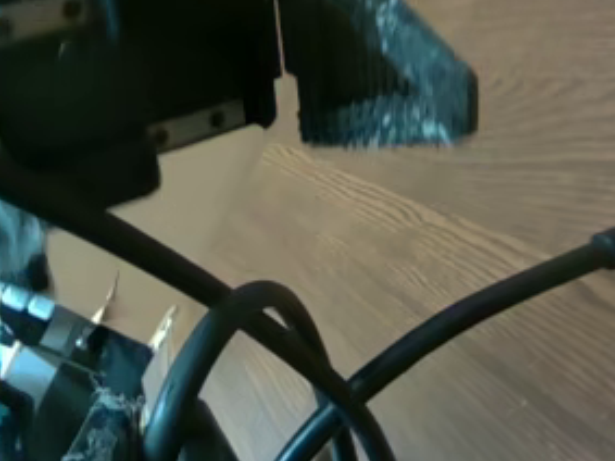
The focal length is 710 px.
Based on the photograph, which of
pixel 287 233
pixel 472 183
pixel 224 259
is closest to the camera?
pixel 472 183

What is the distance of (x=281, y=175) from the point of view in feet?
3.10

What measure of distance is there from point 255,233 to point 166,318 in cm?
23.2

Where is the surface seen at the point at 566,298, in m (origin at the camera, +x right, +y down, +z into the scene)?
(0.147, 0.038, 0.451)

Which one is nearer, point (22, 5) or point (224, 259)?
point (22, 5)

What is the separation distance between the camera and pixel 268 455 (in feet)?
2.15

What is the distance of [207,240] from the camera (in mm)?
1069

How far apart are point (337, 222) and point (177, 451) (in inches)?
26.18

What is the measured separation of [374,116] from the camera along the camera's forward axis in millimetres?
181

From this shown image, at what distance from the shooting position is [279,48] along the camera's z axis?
0.696ft

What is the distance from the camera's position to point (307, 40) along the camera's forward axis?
0.19 m

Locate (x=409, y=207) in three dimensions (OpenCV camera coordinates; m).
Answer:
(0.085, -0.021, 0.640)

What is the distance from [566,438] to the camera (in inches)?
16.19

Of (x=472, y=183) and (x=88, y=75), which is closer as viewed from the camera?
(x=88, y=75)

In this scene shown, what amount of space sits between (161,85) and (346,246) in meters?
0.52

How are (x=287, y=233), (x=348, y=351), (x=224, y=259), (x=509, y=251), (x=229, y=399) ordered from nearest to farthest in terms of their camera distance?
1. (x=509, y=251)
2. (x=348, y=351)
3. (x=229, y=399)
4. (x=287, y=233)
5. (x=224, y=259)

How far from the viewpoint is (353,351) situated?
0.61 m

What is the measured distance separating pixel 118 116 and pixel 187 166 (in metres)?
0.87

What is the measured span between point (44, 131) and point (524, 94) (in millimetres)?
464

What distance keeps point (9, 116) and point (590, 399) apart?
1.122ft

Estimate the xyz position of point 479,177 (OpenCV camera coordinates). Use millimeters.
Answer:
(128, -42, 575)

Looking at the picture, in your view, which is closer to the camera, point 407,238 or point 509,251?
point 509,251

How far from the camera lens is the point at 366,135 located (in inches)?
7.39
